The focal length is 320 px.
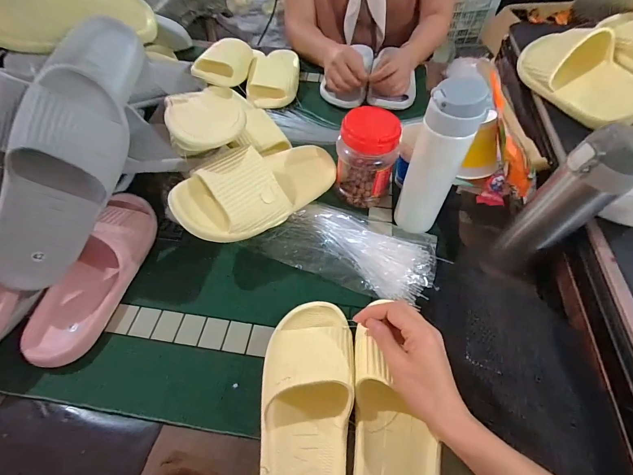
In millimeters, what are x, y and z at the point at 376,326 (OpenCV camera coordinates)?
(65, 96, 348)

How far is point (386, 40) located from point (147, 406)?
1016 millimetres

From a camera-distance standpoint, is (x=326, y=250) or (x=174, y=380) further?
(x=326, y=250)

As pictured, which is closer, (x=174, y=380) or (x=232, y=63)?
(x=174, y=380)

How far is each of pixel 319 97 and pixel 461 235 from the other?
470mm

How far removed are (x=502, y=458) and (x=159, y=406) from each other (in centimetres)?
35.5

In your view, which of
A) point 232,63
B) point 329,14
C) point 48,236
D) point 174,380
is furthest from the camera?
point 329,14

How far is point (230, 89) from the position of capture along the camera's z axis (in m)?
0.692

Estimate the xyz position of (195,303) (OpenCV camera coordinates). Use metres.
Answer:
(-0.166, 0.090, 0.443)

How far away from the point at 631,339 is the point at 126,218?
0.622 meters

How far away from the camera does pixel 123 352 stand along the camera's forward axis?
0.404 metres

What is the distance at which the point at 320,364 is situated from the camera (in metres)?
0.345

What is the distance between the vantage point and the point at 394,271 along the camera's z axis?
432mm

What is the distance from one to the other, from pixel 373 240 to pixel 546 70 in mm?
457

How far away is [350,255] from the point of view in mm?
477

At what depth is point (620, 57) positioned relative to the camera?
1.721ft

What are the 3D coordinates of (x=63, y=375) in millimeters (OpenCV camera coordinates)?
(-300, 163, 384)

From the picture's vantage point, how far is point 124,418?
36.6cm

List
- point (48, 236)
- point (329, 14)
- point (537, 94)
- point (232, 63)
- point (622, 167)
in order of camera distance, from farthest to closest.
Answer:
point (329, 14), point (232, 63), point (537, 94), point (48, 236), point (622, 167)

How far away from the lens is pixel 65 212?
486 millimetres

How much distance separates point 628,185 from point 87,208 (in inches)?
28.49

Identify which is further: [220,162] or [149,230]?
[149,230]

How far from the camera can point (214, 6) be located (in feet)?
4.273
